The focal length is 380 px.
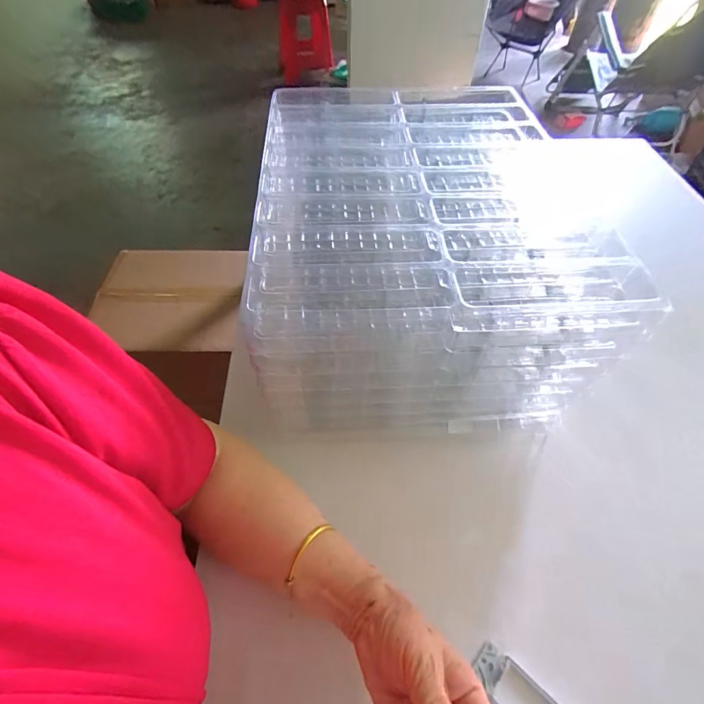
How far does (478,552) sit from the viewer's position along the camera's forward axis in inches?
16.20

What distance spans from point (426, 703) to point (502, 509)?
0.713 ft

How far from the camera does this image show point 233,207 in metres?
1.896

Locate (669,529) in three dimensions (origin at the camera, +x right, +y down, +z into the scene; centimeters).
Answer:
(33.5, 18.7, 40.6)

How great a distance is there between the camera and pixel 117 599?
0.675 feet

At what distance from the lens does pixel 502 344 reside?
1.133ft

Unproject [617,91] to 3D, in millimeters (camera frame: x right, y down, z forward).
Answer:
(1364, -1337, 1997)

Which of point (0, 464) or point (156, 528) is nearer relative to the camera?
point (0, 464)

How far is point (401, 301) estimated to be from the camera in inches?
13.70

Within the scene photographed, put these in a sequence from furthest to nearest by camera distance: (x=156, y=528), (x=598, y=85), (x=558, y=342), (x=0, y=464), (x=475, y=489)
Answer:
(x=598, y=85) > (x=475, y=489) > (x=558, y=342) > (x=156, y=528) > (x=0, y=464)

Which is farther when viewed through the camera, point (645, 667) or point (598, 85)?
point (598, 85)

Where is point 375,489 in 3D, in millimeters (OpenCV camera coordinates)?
(28, 163, 453)

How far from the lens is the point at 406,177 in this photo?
46.0 centimetres

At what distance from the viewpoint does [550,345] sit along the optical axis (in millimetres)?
345

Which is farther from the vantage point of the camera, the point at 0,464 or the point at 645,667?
the point at 645,667

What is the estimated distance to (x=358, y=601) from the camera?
32.0cm

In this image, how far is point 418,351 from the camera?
0.339 m

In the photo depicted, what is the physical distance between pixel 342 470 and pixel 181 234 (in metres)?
1.746

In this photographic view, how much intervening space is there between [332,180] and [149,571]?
420 mm

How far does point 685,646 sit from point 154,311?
1.034m

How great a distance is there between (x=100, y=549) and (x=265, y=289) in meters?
0.223

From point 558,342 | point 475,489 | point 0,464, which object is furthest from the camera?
point 475,489

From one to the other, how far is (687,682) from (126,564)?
48.0 centimetres
